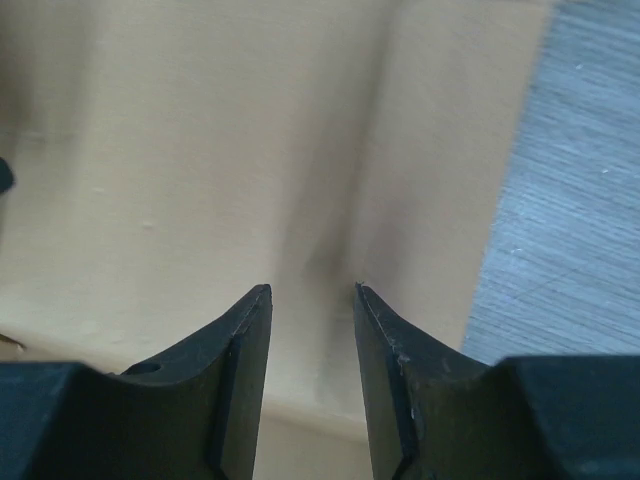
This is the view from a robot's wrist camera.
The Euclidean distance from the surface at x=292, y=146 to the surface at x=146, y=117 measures seven centimetres.
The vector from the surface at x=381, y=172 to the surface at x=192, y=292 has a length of eleven centimetres.
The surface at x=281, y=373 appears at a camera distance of twenty-one centimetres.
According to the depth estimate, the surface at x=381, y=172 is eighteen centimetres from the camera.
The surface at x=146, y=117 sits nineteen centimetres from the camera.
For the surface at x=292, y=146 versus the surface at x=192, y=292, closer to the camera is the surface at x=292, y=146.
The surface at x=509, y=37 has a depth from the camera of fifteen centimetres.
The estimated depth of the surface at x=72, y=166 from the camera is twenty centimetres.
